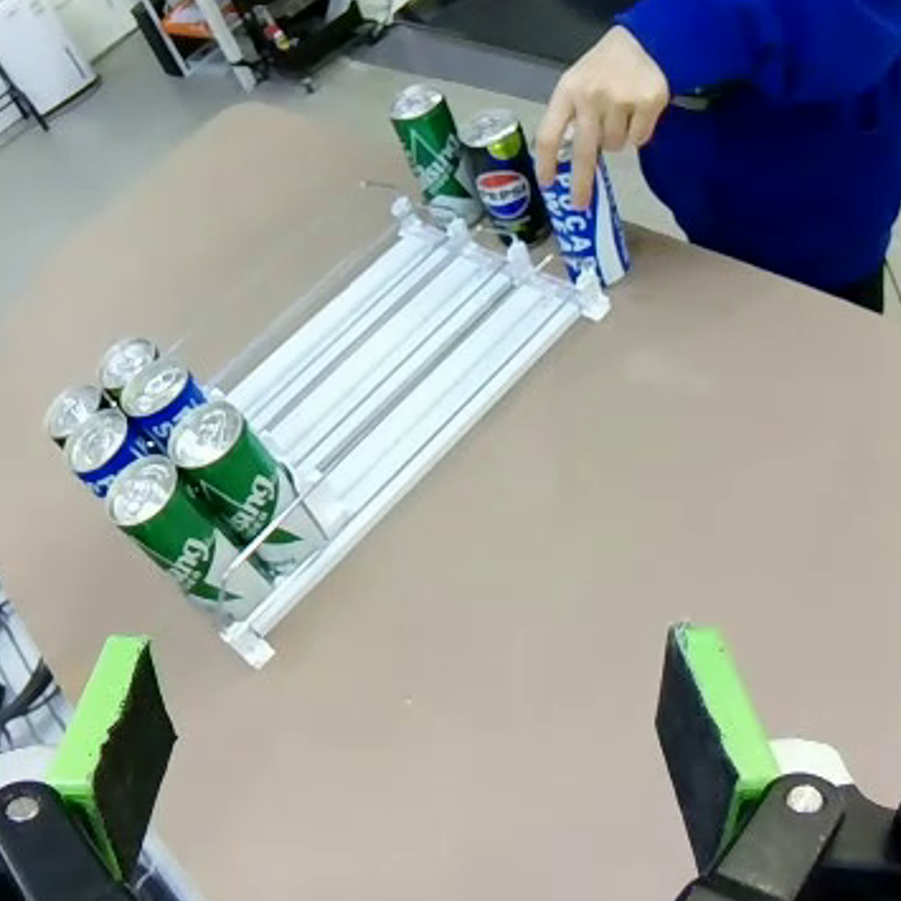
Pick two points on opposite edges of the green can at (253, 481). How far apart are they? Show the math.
Real size ≈ 5.2 cm
Endpoints: (214, 512), (278, 462)
Apparent size = sqrt((278 - 214)^2 + (512 - 462)^2) = 81 px
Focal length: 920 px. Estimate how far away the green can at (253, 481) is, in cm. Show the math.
Distance from the camera = focal length * real size / apparent size = 920 * 5.2 / 81 = 59.1 cm
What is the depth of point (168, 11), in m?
3.429
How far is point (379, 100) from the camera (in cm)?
291.1
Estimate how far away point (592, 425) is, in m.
0.641
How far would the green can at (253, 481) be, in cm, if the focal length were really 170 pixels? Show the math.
Distance from the camera = focal length * real size / apparent size = 170 * 5.2 / 81 = 10.9 cm
